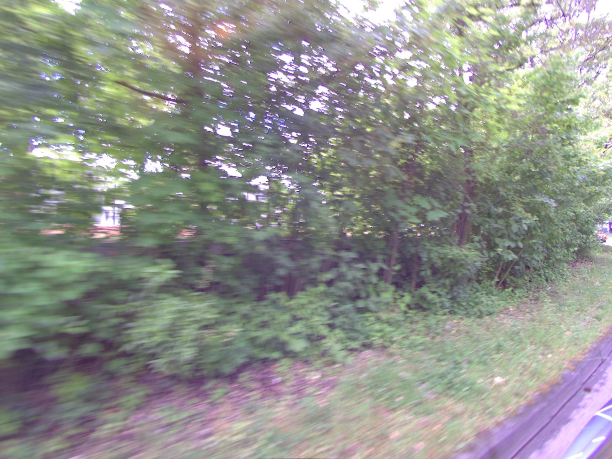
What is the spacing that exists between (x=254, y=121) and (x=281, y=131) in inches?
9.6

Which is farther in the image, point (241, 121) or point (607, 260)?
point (607, 260)

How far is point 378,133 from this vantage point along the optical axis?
3631 millimetres

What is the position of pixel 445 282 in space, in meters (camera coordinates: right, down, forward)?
(2.11, 0.76, 5.78)

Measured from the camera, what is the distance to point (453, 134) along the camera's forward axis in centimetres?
433

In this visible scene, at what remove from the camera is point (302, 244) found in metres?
3.96

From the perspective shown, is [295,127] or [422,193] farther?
[422,193]

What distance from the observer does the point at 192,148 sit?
3.08 meters

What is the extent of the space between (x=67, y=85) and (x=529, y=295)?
806cm

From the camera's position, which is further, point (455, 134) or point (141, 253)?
point (455, 134)

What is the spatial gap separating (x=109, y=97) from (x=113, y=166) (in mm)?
890

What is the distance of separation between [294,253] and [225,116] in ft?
5.64

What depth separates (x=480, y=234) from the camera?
5.73 metres

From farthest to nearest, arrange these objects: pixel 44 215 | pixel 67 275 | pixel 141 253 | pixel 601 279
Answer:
pixel 601 279, pixel 141 253, pixel 67 275, pixel 44 215

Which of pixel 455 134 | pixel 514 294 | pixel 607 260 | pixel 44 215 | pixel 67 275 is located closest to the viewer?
pixel 44 215

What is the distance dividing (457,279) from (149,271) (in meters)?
4.68

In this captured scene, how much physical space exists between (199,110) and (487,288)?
577 cm

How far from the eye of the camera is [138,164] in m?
2.70

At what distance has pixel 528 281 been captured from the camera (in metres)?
8.38

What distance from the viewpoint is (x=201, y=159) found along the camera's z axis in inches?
152

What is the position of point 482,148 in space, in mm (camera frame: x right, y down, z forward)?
(2925, -1293, 6301)

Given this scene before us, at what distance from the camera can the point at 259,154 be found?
3.10 m

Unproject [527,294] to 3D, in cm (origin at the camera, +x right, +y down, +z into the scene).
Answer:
(430, 121, 743)
